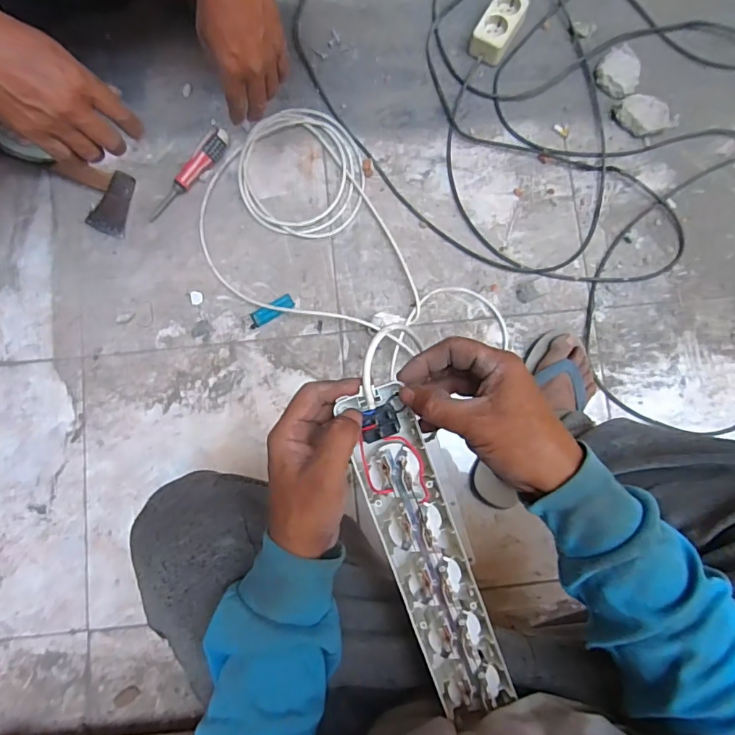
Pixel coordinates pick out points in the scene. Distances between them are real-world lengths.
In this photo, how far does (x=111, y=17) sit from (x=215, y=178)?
0.306m

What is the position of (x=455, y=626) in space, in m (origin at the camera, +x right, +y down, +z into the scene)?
(0.066, 0.195, 0.366)

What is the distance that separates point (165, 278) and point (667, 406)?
802mm

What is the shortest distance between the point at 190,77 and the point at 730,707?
0.995m

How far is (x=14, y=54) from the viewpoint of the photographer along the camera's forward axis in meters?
0.428

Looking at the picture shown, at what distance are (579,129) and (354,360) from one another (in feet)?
1.760

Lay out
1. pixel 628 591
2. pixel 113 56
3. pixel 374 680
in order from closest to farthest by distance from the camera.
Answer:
1. pixel 628 591
2. pixel 374 680
3. pixel 113 56

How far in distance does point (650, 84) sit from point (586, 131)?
0.423 ft

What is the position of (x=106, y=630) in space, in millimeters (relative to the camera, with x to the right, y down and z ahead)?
(-375, 379, 701)

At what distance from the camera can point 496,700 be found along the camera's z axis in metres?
0.371

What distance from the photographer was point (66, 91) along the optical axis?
0.448 meters

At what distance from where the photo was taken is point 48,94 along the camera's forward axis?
44.5cm

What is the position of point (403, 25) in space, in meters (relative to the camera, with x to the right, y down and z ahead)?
(0.061, -0.583, 0.831)

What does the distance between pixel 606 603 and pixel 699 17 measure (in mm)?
1027

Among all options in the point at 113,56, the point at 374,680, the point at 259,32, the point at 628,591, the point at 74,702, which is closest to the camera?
the point at 628,591

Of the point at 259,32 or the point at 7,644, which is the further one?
the point at 7,644

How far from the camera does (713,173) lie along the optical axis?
2.613ft

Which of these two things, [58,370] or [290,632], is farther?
[58,370]

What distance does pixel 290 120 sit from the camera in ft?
2.618

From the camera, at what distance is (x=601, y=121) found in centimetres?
80.5

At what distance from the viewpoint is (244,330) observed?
29.67 inches

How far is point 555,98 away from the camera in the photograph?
812 millimetres
